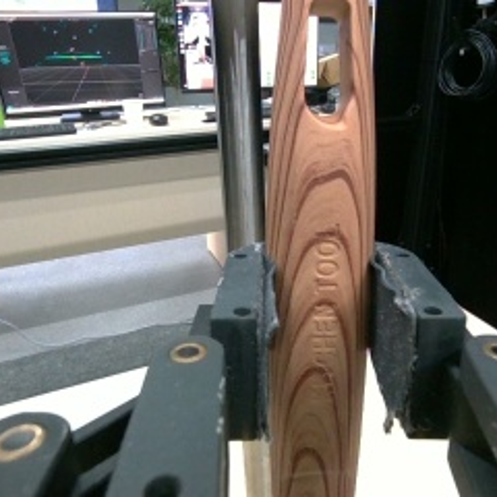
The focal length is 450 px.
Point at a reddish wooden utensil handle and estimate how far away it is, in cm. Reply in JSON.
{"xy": [322, 208], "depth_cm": 9.1}
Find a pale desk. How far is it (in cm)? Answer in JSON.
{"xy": [40, 191], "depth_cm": 137.3}
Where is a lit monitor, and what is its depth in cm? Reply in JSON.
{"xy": [73, 61], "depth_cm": 157.5}
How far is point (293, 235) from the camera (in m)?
0.092
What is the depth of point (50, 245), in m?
1.439
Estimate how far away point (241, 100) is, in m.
0.169
